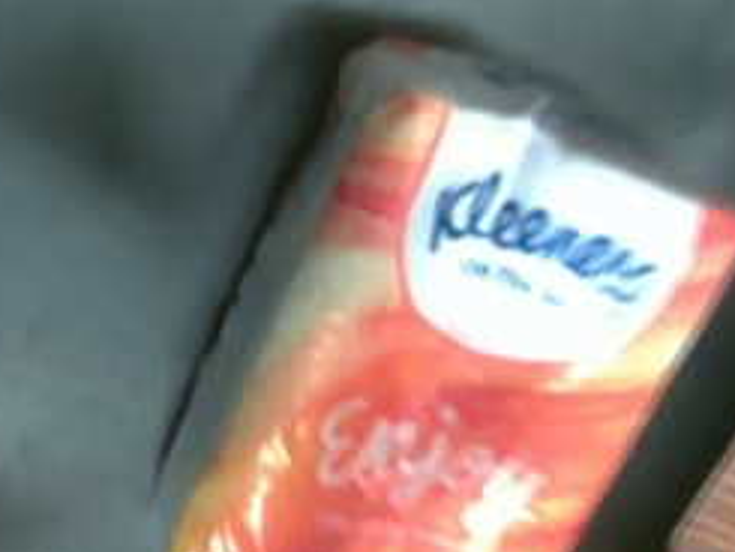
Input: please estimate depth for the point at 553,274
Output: 10.6 centimetres.
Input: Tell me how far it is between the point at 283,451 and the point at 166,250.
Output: 3.4 centimetres.
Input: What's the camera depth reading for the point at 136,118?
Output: 12.0 centimetres.
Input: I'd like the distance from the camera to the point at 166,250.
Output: 12.9 centimetres.
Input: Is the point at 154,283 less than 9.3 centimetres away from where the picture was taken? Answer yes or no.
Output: No.
